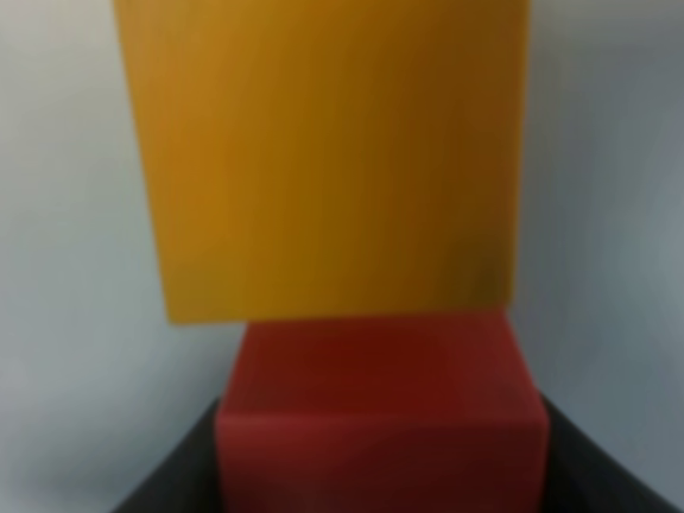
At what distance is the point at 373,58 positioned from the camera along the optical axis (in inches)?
3.00

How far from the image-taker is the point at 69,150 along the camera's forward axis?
114 millimetres

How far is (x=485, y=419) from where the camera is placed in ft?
0.324

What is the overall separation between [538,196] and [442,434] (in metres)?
0.047

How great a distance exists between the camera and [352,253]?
0.084 meters

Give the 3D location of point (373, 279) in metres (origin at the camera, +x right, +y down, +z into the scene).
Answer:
(0.004, 0.003, 0.085)

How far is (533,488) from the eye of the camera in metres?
0.102

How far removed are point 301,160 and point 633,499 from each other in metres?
0.065

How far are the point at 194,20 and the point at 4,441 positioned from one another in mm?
93

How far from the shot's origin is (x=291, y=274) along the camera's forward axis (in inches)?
3.31

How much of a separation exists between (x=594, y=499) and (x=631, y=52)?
69 mm

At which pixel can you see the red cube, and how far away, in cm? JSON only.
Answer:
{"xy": [381, 424], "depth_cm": 9.9}

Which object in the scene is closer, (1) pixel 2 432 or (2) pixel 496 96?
(2) pixel 496 96

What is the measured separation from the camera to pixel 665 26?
0.115 m

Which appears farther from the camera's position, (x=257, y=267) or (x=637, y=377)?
(x=637, y=377)

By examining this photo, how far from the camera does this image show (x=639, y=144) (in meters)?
0.122

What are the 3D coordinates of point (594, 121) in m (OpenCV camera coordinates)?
(0.042, -0.022, 0.120)

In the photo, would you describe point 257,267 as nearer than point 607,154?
Yes
